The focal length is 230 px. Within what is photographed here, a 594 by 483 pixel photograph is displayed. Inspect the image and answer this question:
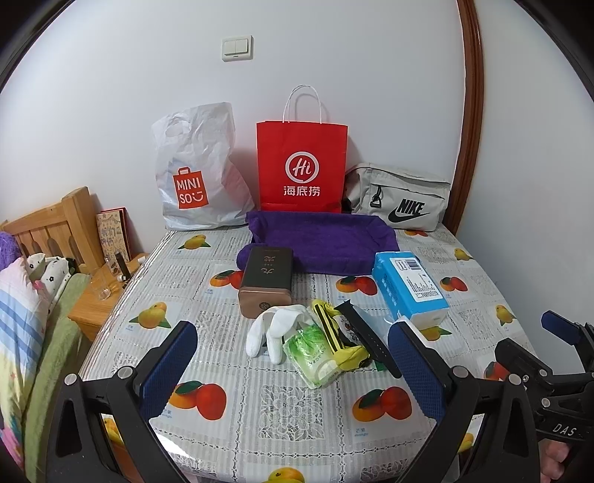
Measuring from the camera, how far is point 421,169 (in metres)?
0.674

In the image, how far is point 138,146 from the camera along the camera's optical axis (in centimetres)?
57.7

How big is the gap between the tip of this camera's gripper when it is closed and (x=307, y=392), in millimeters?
195

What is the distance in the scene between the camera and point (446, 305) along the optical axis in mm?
316

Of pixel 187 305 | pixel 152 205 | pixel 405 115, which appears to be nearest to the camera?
pixel 187 305

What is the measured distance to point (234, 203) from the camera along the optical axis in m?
0.553

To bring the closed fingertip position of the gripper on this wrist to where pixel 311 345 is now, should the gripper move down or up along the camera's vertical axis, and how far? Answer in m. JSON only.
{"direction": "down", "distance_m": 0.080}

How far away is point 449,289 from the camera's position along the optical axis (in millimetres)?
425

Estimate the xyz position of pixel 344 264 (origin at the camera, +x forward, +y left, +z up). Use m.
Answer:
(0.445, -0.101, -0.012)

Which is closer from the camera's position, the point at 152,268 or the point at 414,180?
the point at 152,268

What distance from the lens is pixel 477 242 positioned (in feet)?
2.076

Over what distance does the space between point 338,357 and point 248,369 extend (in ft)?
0.409

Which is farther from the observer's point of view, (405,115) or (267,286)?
(405,115)

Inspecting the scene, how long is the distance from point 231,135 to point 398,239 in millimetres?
516

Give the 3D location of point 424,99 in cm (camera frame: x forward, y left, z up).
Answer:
(52.8, -43.9, 53.0)

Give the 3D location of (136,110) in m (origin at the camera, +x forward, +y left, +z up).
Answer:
(0.502, 0.525, 0.494)

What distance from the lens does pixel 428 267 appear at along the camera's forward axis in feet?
1.606

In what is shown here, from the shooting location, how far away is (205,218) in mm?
547

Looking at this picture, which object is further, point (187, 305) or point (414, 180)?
point (414, 180)

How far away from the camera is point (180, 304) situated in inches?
14.75

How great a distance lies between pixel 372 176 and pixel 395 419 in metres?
0.576

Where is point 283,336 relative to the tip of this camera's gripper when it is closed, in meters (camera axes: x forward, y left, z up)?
(0.171, 0.014, -0.073)

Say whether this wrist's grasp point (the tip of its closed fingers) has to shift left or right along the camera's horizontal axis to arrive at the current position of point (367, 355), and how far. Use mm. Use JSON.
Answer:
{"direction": "right", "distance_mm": 99}

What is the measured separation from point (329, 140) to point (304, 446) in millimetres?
605

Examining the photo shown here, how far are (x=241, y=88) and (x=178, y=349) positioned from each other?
69.3 centimetres

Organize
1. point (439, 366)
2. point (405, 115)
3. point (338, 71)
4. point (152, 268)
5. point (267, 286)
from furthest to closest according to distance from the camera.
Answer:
point (405, 115)
point (338, 71)
point (152, 268)
point (267, 286)
point (439, 366)

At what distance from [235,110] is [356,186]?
0.424 metres
